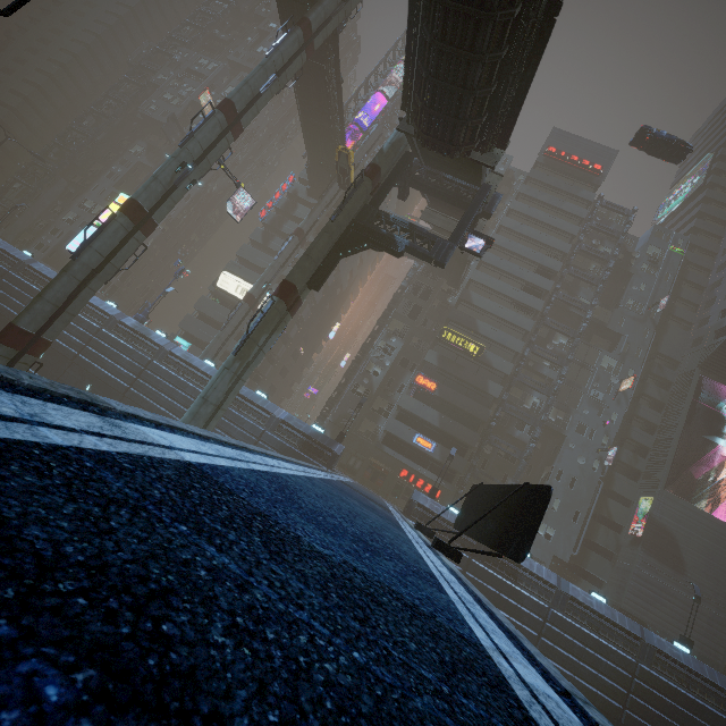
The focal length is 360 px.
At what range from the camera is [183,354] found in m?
32.2

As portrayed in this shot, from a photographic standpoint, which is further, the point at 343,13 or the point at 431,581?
the point at 343,13

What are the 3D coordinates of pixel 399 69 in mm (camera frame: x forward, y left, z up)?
(57031, -5792, 46071)

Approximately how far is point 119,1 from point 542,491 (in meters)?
108

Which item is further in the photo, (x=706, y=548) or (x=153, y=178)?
(x=706, y=548)

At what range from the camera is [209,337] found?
1752 inches

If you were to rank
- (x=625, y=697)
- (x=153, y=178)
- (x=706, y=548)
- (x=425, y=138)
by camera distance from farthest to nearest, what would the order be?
(x=706, y=548), (x=625, y=697), (x=153, y=178), (x=425, y=138)

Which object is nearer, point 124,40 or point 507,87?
point 507,87

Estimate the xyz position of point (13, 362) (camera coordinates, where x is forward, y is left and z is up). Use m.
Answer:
(18.80, 18.12, 0.03)

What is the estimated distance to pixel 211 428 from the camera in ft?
60.4

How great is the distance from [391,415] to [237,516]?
132 ft

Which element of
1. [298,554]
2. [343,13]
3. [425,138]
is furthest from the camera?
[343,13]

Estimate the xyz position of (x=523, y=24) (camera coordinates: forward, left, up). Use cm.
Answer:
(1326, -586, 1237)

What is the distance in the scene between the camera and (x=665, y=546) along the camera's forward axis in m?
35.7

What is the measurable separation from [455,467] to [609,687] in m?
18.2

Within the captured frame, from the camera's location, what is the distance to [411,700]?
4.60 ft

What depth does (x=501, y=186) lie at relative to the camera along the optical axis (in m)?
52.0

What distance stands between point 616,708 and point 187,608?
34.6 meters

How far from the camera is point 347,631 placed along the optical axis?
1661 millimetres

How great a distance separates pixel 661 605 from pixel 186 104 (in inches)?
3431

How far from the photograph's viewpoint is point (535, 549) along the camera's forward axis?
122 ft

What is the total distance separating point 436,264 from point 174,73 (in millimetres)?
65496

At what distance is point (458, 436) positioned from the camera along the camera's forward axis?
38.0 meters
